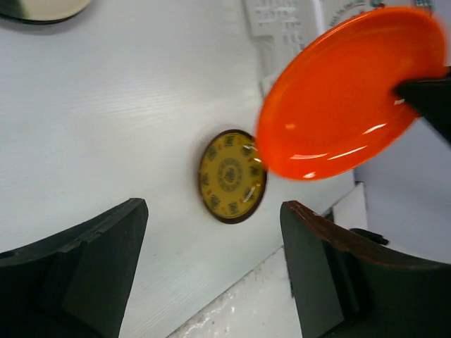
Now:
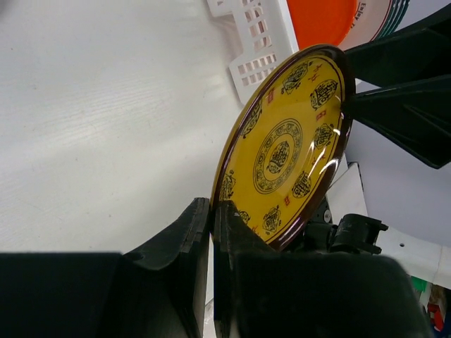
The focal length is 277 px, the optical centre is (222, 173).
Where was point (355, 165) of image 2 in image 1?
[361, 184]
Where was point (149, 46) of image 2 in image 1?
[198, 56]
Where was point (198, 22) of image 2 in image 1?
[239, 39]
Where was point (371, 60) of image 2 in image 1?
moved
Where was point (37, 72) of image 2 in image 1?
[107, 69]
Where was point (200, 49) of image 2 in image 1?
[238, 63]
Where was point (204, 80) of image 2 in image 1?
[239, 91]
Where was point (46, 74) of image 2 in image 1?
[113, 71]
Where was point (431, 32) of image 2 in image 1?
moved
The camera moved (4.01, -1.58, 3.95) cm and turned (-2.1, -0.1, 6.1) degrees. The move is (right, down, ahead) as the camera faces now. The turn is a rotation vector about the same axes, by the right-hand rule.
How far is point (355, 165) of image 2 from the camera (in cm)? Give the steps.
Match in image 1: (361, 184)
Lens distortion: small
Without the rotation = (361, 184) rotated by (2.1, 0.1, -6.1) degrees = (361, 159)
Shift in x = 361 − 355 = 6 px, too small to triangulate
Depth ≈ 73.3 cm
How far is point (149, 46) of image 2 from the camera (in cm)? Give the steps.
Match in image 1: (198, 56)
Lens distortion: small
Without the rotation = (198, 56) rotated by (2.1, 0.1, -6.1) degrees = (185, 47)
Shift in x = 185 − 149 = 36 px
Pixels from centre = 185 − 222 = -37 px
Depth = (focal length × move right − pixels from centre × move ahead) ÷ shift = (277 × 4.01 − (-37) × 3.95) ÷ 36 = (1110.77 − (-146.15)) ÷ 36 = 1256.92 ÷ 36 = 34.9 cm
